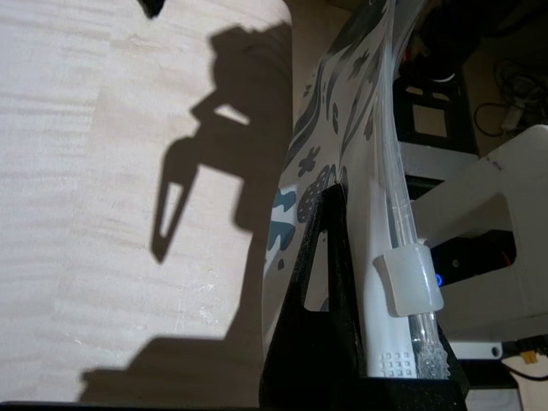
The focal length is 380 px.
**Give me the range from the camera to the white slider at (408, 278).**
around 6.5 cm

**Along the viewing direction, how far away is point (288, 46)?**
around 30.4 cm

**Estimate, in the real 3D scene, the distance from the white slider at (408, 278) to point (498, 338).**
around 37.9 cm

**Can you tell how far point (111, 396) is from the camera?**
around 18.3 cm

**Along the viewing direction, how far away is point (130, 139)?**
around 23.4 cm

